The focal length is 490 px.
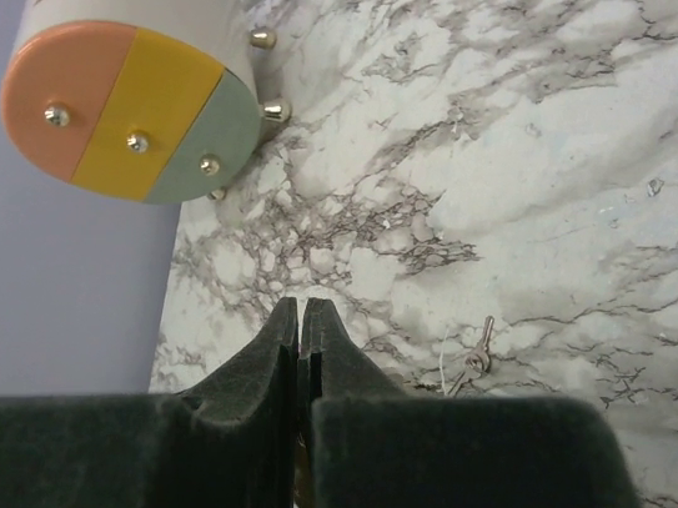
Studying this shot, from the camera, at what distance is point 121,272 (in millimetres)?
733

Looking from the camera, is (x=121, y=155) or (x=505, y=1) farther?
(x=121, y=155)

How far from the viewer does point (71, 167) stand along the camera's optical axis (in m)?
0.506

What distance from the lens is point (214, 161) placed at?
0.527 meters

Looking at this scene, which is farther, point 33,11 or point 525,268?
point 33,11

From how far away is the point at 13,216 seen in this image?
64.2 cm

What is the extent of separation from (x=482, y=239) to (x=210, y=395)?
26.0 centimetres

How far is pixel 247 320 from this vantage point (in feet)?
1.729

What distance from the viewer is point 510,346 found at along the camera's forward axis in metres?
0.284

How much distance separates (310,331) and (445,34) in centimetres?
32.5

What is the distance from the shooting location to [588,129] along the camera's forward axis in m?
0.269

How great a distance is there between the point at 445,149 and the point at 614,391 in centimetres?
18.7

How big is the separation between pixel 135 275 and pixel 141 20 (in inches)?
17.21

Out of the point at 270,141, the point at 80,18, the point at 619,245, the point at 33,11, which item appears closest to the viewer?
the point at 619,245

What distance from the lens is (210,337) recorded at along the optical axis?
1.943 feet

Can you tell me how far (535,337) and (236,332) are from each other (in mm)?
352

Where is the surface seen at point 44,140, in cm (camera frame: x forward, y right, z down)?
(46.8, -28.8, -11.1)

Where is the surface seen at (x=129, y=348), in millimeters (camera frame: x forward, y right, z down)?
(746, -322, 145)

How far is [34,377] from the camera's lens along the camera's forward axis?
2.197 feet

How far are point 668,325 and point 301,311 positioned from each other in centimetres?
25.8

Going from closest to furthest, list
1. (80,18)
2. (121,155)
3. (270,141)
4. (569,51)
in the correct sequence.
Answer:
(569,51)
(80,18)
(121,155)
(270,141)

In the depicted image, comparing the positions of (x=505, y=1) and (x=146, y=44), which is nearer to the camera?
(x=505, y=1)

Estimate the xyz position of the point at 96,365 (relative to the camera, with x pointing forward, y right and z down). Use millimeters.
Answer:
(719, -359, 165)
